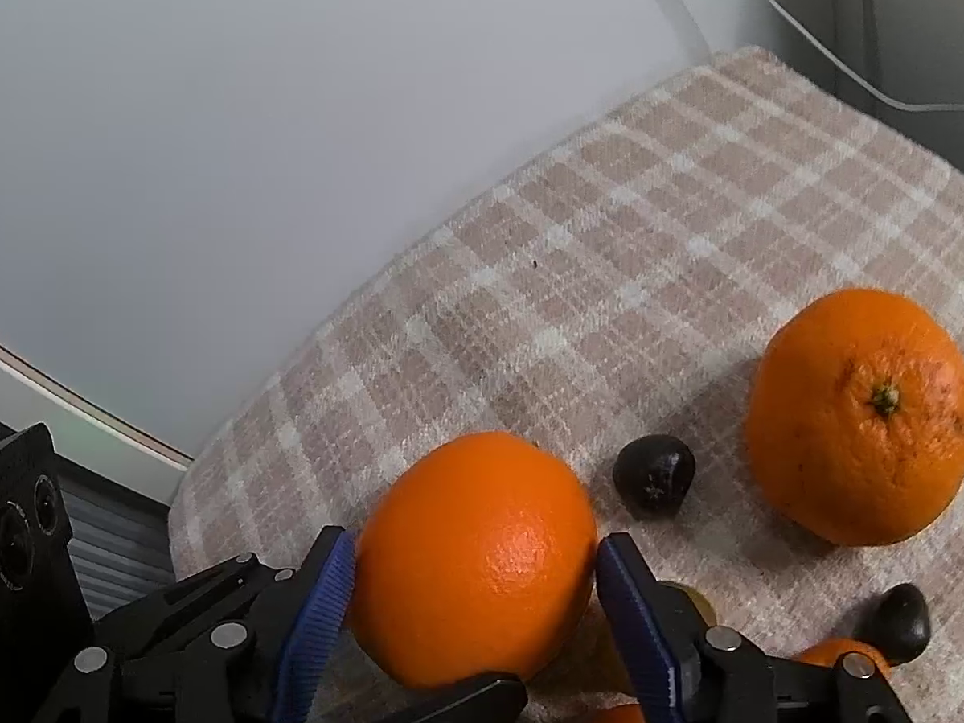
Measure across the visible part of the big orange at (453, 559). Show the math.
True span: about 5.6 cm
Endpoints: (358, 549), (590, 574)
Apparent span = sqrt((590 - 358)^2 + (574 - 549)^2) = 233 px
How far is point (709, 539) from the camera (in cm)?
13.3
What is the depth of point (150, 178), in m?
0.168
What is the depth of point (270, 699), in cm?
6.1
